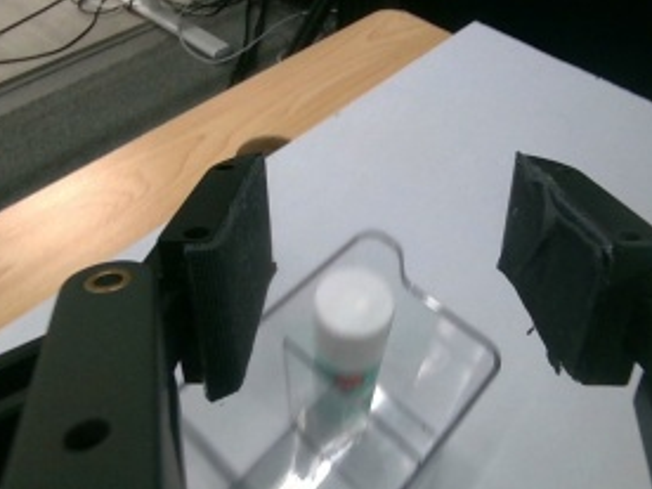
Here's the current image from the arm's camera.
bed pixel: not found
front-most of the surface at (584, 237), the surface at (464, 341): the surface at (584, 237)
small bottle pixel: (346, 355)
